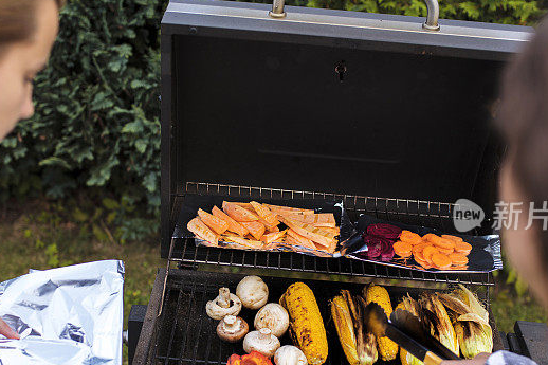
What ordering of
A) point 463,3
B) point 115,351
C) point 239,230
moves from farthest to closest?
point 463,3
point 239,230
point 115,351

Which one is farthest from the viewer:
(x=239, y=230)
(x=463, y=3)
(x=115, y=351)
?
(x=463, y=3)

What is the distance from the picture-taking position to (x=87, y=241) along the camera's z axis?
4793 mm

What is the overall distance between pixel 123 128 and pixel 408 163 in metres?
2.24

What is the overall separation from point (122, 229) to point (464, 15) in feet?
9.17

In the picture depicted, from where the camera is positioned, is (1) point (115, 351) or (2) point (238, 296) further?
(2) point (238, 296)

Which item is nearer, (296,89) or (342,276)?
(296,89)

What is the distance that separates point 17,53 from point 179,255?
4.62 feet

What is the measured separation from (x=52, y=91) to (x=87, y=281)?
2229 mm

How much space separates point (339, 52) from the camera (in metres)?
2.38

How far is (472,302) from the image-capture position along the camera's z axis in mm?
2672

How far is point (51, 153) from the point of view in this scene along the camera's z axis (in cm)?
460

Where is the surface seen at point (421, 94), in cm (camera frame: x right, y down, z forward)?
(58, -34, 248)

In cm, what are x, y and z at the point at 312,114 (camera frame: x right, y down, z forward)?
(16, -27, 255)

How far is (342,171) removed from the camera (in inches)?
107

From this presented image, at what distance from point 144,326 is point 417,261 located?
3.69 ft

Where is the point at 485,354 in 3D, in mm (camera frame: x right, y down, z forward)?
(610, 498, 1787)

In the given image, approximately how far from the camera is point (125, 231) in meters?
4.72

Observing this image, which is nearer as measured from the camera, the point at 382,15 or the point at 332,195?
the point at 382,15

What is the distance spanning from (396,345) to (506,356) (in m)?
0.89

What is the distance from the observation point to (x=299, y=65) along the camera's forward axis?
7.94 feet

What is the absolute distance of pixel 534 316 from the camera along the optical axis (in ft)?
14.4

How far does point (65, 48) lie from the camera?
4.19 m
